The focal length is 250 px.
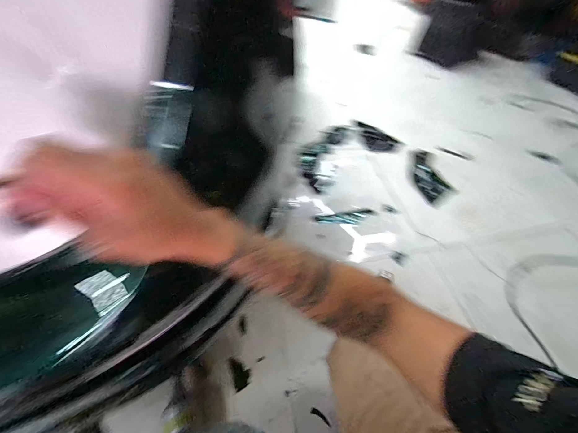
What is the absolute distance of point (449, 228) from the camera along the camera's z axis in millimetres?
1072

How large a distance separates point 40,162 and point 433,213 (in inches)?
50.00

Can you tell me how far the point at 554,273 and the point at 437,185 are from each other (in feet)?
1.73

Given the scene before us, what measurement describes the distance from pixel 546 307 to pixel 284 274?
119.1 centimetres

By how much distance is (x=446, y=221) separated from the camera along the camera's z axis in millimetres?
1086

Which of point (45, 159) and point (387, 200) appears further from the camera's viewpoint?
point (387, 200)

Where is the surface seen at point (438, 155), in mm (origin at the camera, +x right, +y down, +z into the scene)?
(932, -381, 1535)

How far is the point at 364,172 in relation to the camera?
1.22 metres

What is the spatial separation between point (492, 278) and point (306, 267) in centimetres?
100.0

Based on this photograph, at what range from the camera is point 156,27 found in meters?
0.20

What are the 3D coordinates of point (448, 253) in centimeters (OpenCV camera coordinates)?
(60.8, 14.2, 94.1)

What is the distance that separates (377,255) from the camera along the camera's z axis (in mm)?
954

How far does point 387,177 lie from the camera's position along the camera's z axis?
47.99 inches

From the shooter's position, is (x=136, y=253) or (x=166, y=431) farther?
(x=166, y=431)

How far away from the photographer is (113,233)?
0.525 feet

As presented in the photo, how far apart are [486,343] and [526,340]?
2.719 feet

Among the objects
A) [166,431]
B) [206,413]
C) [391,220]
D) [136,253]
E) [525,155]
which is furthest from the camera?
[525,155]

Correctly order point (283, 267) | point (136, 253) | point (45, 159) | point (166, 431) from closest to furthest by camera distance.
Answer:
point (45, 159), point (136, 253), point (283, 267), point (166, 431)

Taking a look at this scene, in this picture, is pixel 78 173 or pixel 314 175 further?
pixel 314 175

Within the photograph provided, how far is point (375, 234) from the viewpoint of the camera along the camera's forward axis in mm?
1003

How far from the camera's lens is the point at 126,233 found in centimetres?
16.6

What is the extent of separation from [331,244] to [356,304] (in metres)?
0.76

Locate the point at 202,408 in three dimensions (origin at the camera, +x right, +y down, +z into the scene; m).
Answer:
(-0.230, 0.510, 0.652)
